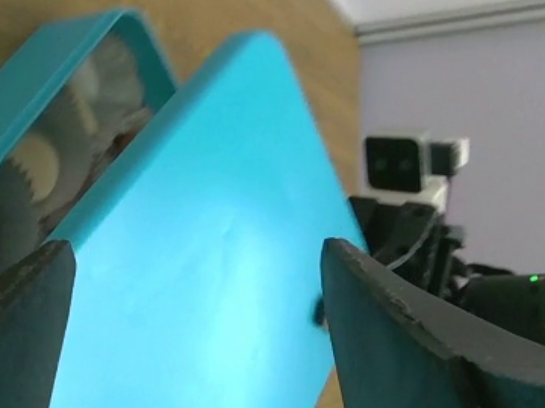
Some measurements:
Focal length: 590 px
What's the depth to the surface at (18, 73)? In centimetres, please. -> 28.8 centimetres.
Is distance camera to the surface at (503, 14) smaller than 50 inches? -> Yes.
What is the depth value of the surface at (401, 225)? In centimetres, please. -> 38.0 centimetres.
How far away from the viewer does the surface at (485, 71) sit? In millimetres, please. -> 917 millimetres.
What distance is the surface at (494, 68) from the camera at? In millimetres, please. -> 913 millimetres.
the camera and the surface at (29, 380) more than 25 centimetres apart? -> No.
